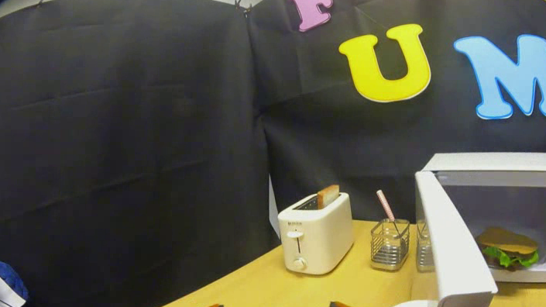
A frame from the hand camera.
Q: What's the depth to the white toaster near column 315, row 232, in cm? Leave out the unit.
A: 47
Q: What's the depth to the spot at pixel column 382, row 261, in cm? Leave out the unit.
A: 46
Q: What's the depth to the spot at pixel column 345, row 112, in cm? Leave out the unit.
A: 84
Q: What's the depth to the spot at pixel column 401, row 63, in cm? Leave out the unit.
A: 69
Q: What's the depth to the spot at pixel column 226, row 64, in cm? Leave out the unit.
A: 99
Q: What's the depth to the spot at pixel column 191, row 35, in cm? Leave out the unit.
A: 90
